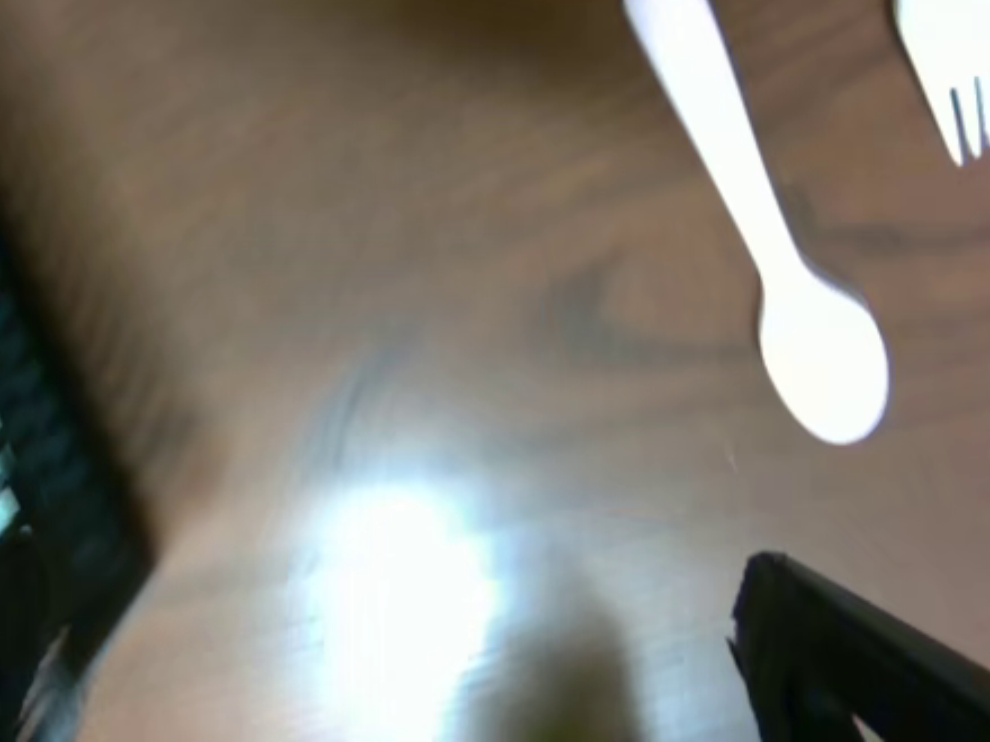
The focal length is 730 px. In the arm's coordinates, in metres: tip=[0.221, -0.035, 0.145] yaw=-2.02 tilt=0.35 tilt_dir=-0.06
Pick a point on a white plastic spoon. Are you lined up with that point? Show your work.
White plastic spoon: pixel (824, 349)
Spot straight below the gripper: (453, 387)
Offset right in the picture ≈ 0.117 m
Offset up in the picture ≈ 0.017 m
Picture right, in the arm's axes = (cos(yaw), sin(yaw)) = (cos(-2.02), sin(-2.02)) = (-0.434, -0.901)
Picture up, in the arm's axes = (-sin(yaw), cos(yaw)) = (0.901, -0.434)
Move = offset right × picture right + offset up × picture up = 0.117 × (-0.434, -0.901) + 0.017 × (0.901, -0.434) = (-0.035, -0.113) m
Target = tip + move = (0.221, -0.035) + (-0.035, -0.113) = (0.186, -0.148) m
Length of the move = √((-0.035)² + (-0.113)²) = 0.118 m
Lined up (within 0.02 m)? 0.118 ≥ 0.02, so no
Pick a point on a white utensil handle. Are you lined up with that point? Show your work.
White utensil handle: pixel (669, 10)
Spot straight below the gripper: (453, 387)
Offset right in the picture ≈ 0.065 m
Offset up in the picture ≈ 0.121 m
Picture right, in the arm's axes = (cos(yaw), sin(yaw)) = (cos(-2.02), sin(-2.02)) = (-0.434, -0.901)
Picture up, in the arm's axes = (-sin(yaw), cos(yaw)) = (0.901, -0.434)
Move = offset right × picture right + offset up × picture up = 0.065 × (-0.434, -0.901) + 0.121 × (0.901, -0.434) = (0.081, -0.111) m
Target = tip + move = (0.221, -0.035) + (0.081, -0.111) = (0.302, -0.146) m
Length of the move = √(0.081² + (-0.111)²) = 0.137 m
Lined up (within 0.02 m)? 0.137 ≥ 0.02, so no
